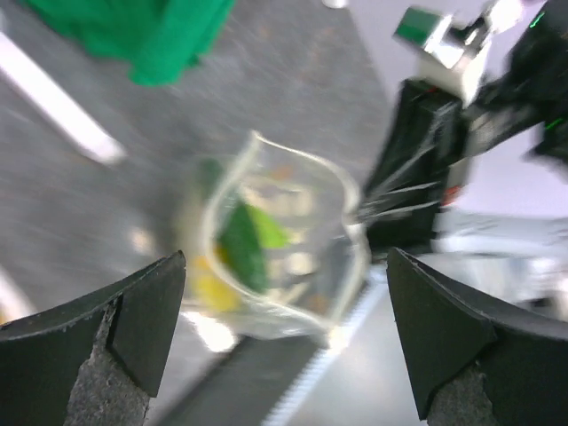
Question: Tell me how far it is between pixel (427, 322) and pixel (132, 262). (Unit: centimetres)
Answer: Close to 39.4 centimetres.

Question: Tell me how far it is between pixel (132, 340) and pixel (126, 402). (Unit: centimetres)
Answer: Close to 1.6 centimetres.

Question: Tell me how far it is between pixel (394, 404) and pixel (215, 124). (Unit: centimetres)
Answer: Close to 57.7 centimetres.

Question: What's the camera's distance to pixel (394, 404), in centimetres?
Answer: Depth: 62.8 centimetres.

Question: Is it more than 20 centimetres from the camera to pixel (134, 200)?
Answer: yes

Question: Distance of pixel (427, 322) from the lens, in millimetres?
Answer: It's about 105 millimetres away.

